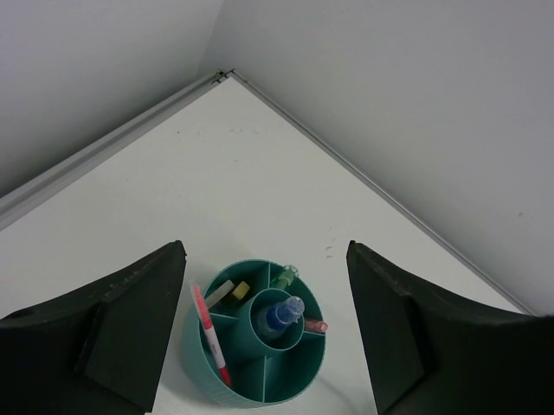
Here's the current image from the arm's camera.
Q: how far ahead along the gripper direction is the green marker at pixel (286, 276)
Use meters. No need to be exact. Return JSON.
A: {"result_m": 0.11}
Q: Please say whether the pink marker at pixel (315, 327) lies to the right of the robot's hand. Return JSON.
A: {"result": true}
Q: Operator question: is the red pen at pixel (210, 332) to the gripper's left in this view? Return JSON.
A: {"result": true}
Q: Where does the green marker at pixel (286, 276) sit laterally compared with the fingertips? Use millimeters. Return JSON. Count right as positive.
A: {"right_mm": 14}
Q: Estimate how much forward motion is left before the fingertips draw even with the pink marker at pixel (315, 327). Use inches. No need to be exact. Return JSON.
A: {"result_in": 2}
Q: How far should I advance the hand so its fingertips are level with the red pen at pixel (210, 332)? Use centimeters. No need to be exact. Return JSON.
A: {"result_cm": 4}
